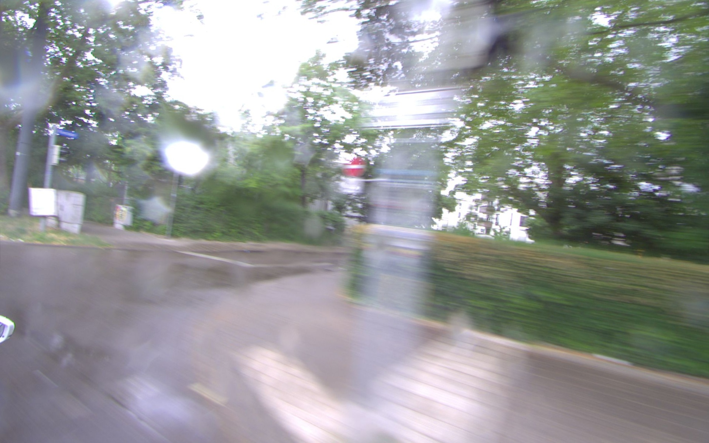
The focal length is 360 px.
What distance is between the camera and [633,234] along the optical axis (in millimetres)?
16157

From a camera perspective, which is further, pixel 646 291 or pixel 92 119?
pixel 92 119

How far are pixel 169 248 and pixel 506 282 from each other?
12.4 m

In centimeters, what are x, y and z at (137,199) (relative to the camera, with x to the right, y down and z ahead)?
(-981, -139, 1637)

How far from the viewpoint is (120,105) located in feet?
59.9

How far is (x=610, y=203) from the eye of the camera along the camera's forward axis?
1595 centimetres

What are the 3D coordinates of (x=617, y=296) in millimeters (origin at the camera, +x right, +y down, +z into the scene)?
(3753, 900, 5234)

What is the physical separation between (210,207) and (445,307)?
44.4 feet

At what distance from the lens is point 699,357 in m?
4.64

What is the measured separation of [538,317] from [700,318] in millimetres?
1882

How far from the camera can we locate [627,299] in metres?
5.17

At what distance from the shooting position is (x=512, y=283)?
5.85 meters

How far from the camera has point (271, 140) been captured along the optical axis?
1908cm

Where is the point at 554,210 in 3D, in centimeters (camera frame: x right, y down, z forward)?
(958, -99, 1760)

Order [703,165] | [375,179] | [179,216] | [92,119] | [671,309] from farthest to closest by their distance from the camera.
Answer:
1. [375,179]
2. [92,119]
3. [179,216]
4. [703,165]
5. [671,309]

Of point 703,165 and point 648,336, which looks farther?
point 703,165

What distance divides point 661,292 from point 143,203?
17683 millimetres

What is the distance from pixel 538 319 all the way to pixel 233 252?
1293 cm

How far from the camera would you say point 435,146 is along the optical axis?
7.36 ft

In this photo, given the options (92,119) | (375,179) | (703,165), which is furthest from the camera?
(375,179)

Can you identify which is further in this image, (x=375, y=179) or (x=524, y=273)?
(x=375, y=179)

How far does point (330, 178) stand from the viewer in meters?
26.2

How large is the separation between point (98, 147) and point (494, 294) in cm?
2078
